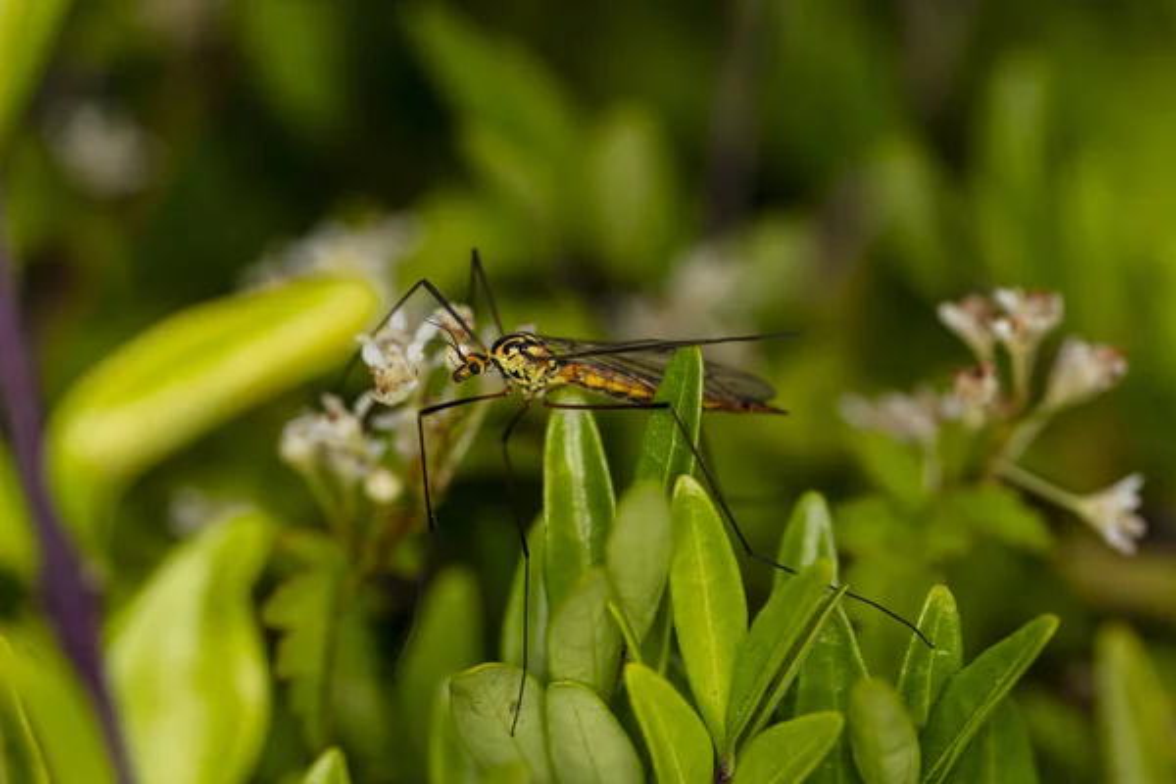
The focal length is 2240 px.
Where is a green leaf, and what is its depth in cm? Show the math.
Pixel: (193, 385)
Edges: (51, 471), (365, 283)
Apparent size = √((365 − 51)² + (471 − 283)²) = 366 px
Physical size ≈ 2.1 cm
Distance from the camera = focal length × physical size ÷ apparent size = 2240 × 2.1 ÷ 366 = 12.9 cm
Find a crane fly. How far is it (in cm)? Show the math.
Pixel: (596, 379)
Edges: (385, 320), (933, 645)
Apparent size = √((933 − 385)² + (645 − 320)²) = 637 px
Physical size ≈ 4.0 cm
Distance from the camera = focal length × physical size ÷ apparent size = 2240 × 4.0 ÷ 637 = 14.1 cm
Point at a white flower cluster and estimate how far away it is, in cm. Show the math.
Pixel: (1018, 410)
Edges: (939, 320), (1139, 489)
Apparent size = √((1139 − 939)² + (489 − 320)²) = 262 px
Physical size ≈ 1.5 cm
Distance from the camera = focal length × physical size ÷ apparent size = 2240 × 1.5 ÷ 262 = 12.8 cm
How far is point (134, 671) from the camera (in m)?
0.12
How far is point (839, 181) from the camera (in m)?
0.19
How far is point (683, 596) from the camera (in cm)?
10.5
